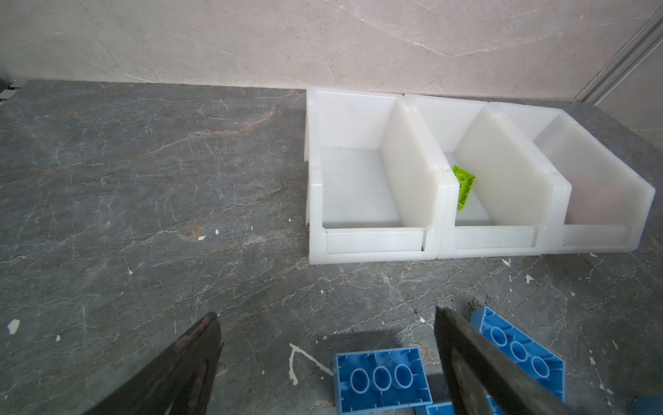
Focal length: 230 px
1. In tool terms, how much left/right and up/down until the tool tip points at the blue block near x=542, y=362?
Right 0.168 m / down 0.105 m.
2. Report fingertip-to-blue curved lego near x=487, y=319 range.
0.175 m.
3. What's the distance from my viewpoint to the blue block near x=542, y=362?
0.184 m.
